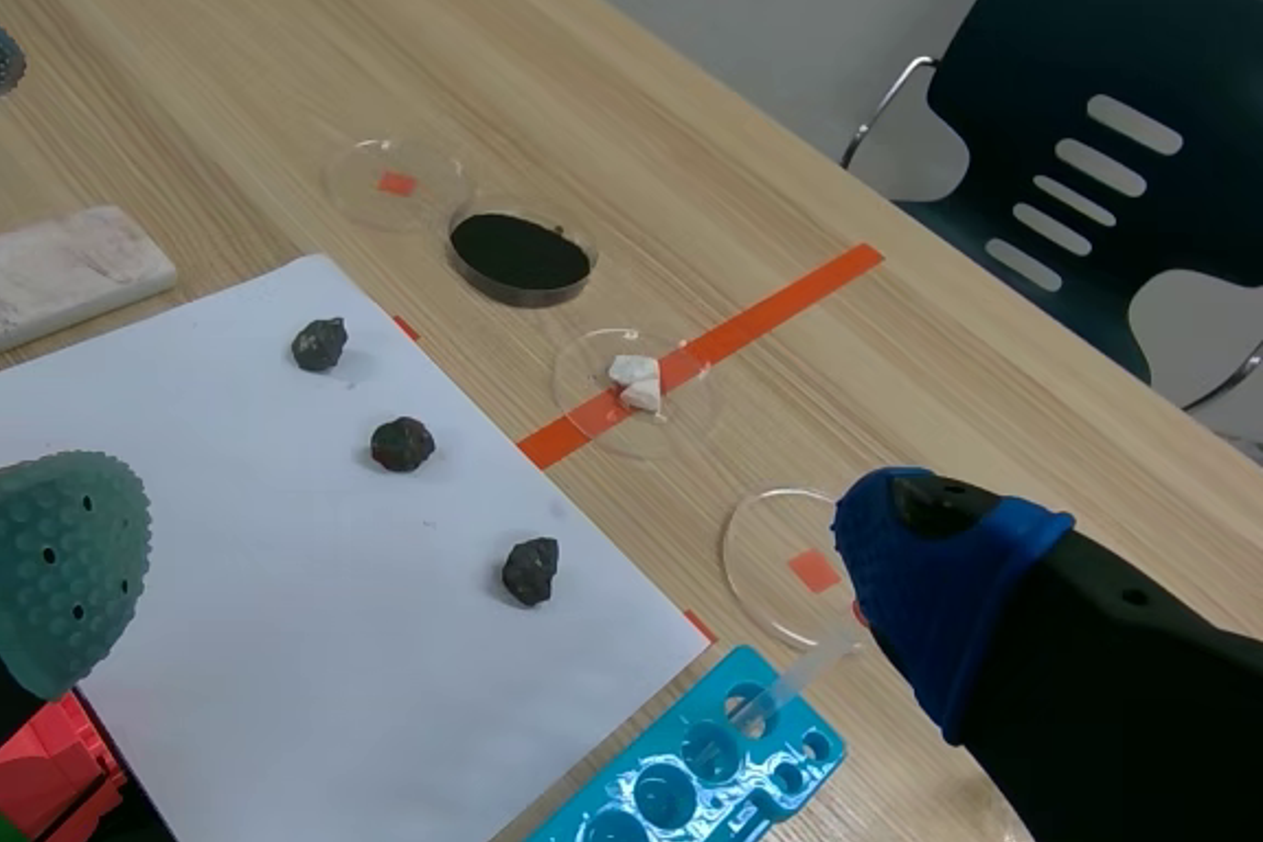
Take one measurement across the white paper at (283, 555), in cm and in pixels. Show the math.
Real span ~ 21.0 cm
Opposite edges: (101, 717), (464, 396)
Span in pixels = sqrt((464 - 101)**2 + (717 - 396)**2) = 485 px
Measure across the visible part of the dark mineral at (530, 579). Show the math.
Real span ~ 2.8 cm
Opposite edges: (530, 540), (530, 606)
Span in pixels = 606 - 540 = 66 px
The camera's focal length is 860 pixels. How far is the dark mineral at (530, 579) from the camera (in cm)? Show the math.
Distance from the camera = focal length * real span / span in pixels = 860 * 2.8 / 66 = 36.5 cm
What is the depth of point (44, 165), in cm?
46.5
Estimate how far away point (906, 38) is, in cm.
106.8
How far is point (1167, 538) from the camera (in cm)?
47.8
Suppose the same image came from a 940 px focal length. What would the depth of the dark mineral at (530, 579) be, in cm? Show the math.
Distance from the camera = focal length * real span / span in pixels = 940 * 2.8 / 66 = 39.9 cm
